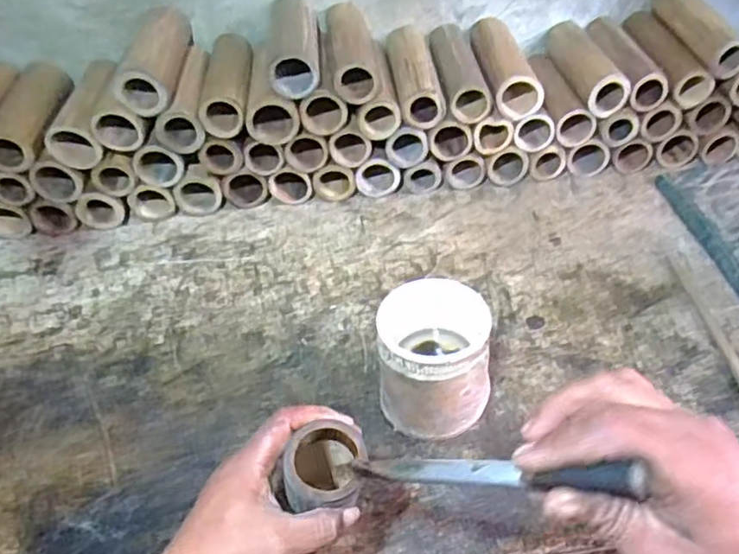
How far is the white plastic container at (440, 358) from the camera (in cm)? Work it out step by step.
Edges: (433, 277), (433, 439)
True size: about 14.8 cm
Apparent size = 439 - 277 = 162 px
Focal length: about 640 px
Distance from the camera = focal length * true size / apparent size = 640 * 14.8 / 162 = 58.5 cm
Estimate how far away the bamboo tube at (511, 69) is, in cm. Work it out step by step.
Edges: (480, 19), (529, 116)
True size: about 14.1 cm
Apparent size = sqrt((529 - 480)^2 + (116 - 19)^2) = 109 px
Distance from the camera = focal length * true size / apparent size = 640 * 14.1 / 109 = 82.8 cm
